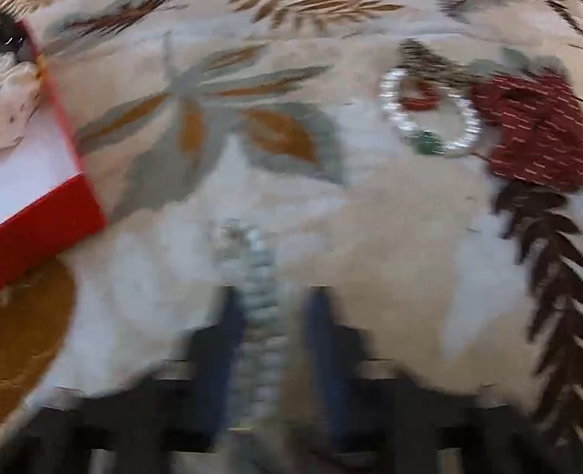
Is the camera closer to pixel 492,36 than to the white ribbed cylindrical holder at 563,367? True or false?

I can't spot any white ribbed cylindrical holder.

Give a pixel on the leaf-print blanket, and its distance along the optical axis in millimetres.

339,209, 156 millimeters

